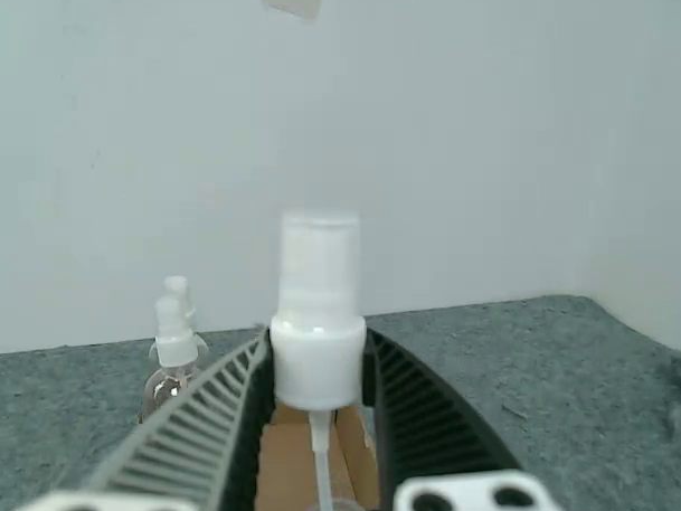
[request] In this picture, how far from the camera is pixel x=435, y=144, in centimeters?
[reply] 61.5
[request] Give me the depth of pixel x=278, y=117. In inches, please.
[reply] 21.4
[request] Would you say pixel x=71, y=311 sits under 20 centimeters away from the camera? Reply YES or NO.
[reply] NO
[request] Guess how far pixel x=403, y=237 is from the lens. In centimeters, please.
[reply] 66.3
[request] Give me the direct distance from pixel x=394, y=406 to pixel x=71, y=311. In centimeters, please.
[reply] 56.6
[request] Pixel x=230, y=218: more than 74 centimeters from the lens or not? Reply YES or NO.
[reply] NO
